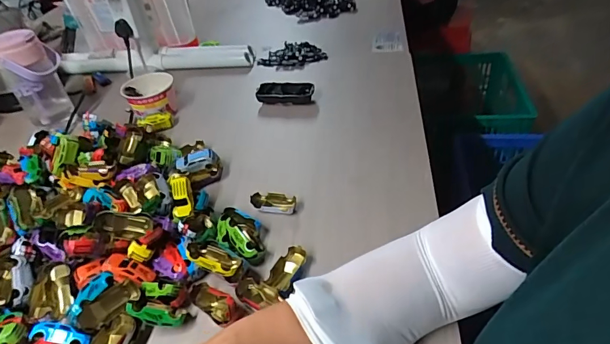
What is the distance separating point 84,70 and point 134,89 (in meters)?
0.273

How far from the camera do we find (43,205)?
1.825 feet

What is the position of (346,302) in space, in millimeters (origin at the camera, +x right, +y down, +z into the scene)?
(37, 115, 367)

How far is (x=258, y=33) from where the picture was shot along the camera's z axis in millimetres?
1024

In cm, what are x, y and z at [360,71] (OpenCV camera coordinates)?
(10.8, -19.4, 80.6)

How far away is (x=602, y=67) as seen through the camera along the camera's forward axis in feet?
5.346

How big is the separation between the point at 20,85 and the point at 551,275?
0.864 m

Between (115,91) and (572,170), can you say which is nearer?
(572,170)

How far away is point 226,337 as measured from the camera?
338 mm

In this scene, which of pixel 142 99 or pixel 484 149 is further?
pixel 484 149

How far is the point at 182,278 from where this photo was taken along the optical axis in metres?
0.494

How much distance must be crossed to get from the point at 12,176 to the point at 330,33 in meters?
0.731

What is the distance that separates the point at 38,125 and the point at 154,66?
265mm

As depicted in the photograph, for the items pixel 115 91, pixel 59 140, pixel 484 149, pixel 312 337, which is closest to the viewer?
pixel 312 337

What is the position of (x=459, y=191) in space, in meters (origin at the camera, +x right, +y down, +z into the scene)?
(0.425, 0.054, 1.144)

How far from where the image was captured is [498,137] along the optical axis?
101.2cm

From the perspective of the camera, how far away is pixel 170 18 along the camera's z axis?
979 mm

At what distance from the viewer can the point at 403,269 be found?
0.397 m

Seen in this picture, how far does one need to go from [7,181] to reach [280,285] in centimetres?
43.4

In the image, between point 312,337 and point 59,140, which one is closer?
point 312,337

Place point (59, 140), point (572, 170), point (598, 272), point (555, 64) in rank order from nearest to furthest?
1. point (598, 272)
2. point (572, 170)
3. point (59, 140)
4. point (555, 64)

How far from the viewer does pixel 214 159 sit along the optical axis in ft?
2.135

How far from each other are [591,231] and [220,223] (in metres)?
0.420
